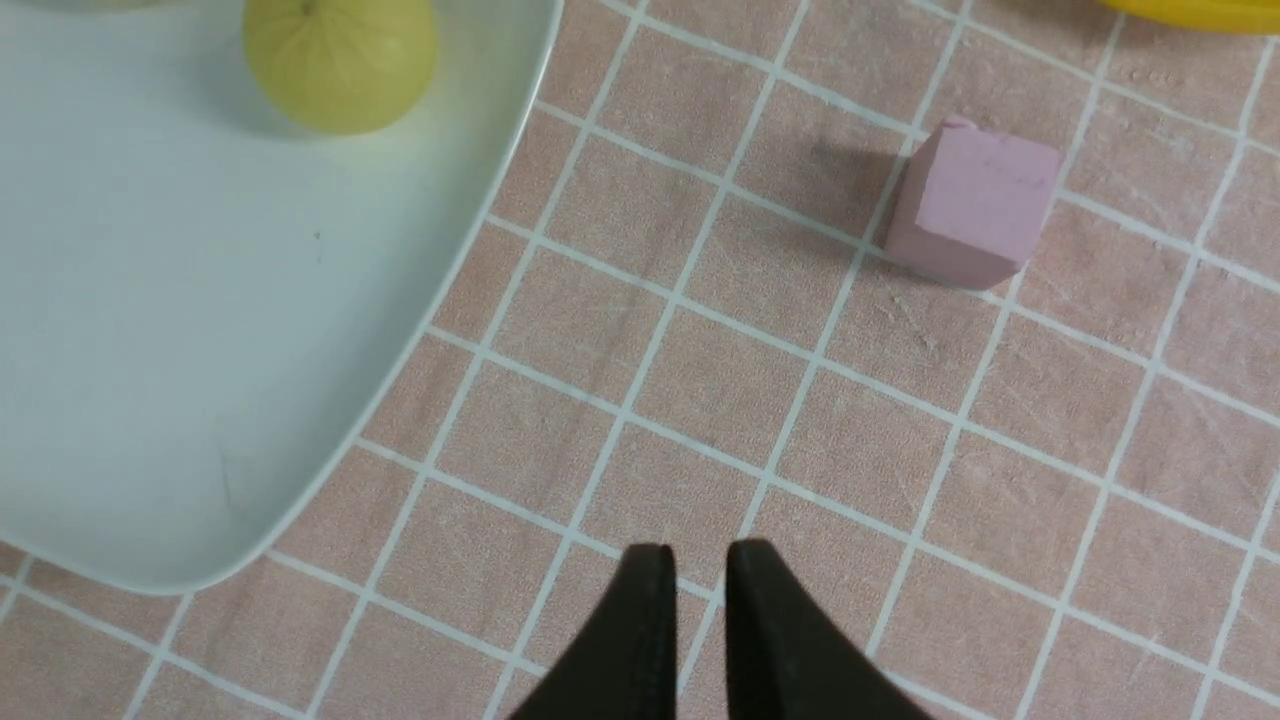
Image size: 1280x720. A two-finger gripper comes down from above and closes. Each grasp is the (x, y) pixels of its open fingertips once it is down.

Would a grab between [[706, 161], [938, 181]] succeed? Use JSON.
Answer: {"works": false, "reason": "finger_hits_object"}

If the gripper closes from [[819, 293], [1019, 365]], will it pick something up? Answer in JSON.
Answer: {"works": false, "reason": "misses"}

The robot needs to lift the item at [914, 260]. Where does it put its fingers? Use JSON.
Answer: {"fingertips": [[864, 186], [1044, 247]]}

